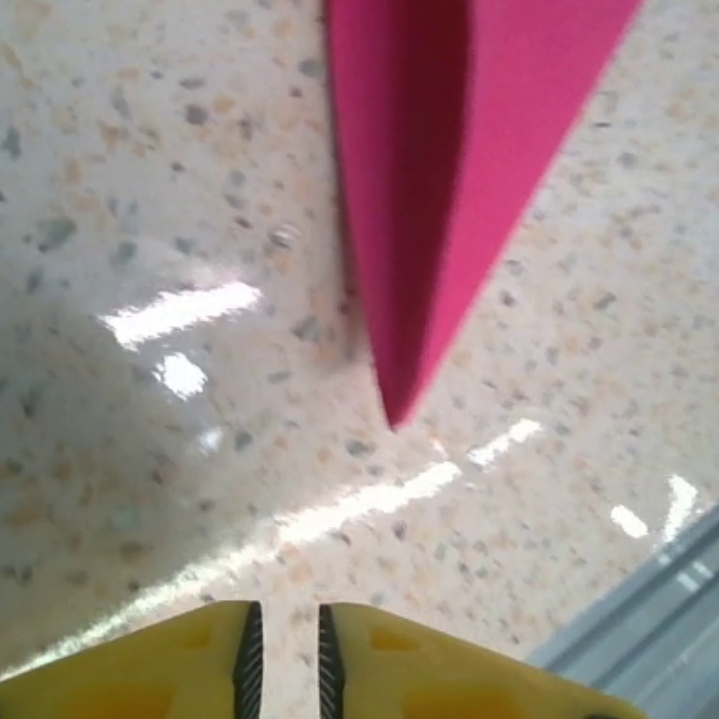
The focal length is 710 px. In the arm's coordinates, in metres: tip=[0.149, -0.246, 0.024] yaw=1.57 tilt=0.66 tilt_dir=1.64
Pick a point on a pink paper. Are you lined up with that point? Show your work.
Pink paper: at (473, 44)
Where the gripper would land if lowered vertically: (218, 563)
Offset right in the image: about 0.031 m
Offset up in the image: about 0.071 m
Image right, in the arm's axes = (cos(yaw), sin(yaw)) = (cos(1.57), sin(1.57)) = (0.001, 1.000)
Image up, in the arm's axes = (-sin(yaw), cos(yaw)) = (-1.000, 0.001)
Move = offset right * image right + offset up * image up = 0.031 * (0.001, 1.000) + 0.071 * (-1.000, 0.001) = (-0.071, 0.031) m
Goal = tip + move = (0.149, -0.246) + (-0.071, 0.031) = (0.078, -0.215) m
Distance to move = sqrt((-0.071)^2 + 0.031^2) = 0.077 m
Lined up (within 0.02 m)? 0.077 >= 0.02, so no
